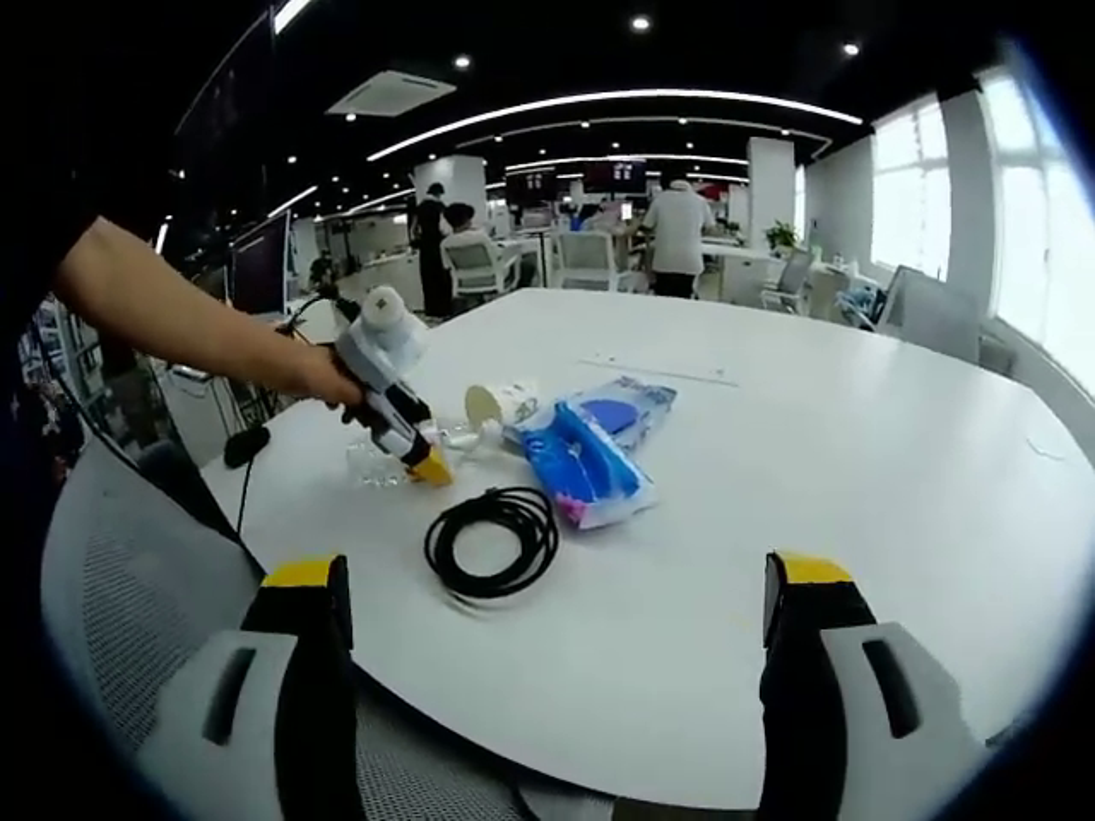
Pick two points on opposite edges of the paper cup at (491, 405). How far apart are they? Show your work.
Real size ≈ 9.3 cm
Edges: (465, 408), (538, 401)
Size in the image = sqrt((538 - 465)^2 + (408 - 401)^2) = 73 px
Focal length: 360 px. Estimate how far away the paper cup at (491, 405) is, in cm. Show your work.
Distance from the camera = focal length * real size / size in the image = 360 * 9.3 / 73 = 45.9 cm
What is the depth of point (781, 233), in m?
2.751
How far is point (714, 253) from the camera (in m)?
2.615
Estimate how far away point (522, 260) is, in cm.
342.1
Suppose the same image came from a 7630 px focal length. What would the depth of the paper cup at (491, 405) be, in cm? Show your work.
Distance from the camera = focal length * real size / size in the image = 7630 * 9.3 / 73 = 972.0 cm
